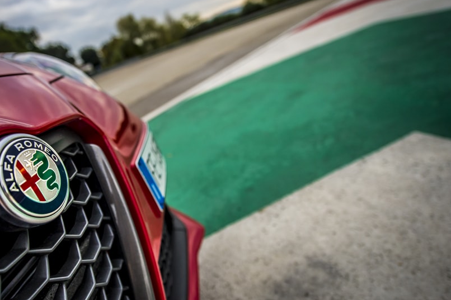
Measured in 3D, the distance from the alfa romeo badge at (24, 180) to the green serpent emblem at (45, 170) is 20 mm.
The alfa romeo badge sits 257 mm from the camera.
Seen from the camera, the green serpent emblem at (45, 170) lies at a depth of 275 mm.
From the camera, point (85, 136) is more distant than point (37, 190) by 116 mm.
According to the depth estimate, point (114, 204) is 373 mm from the camera.
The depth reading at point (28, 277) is 272 mm.
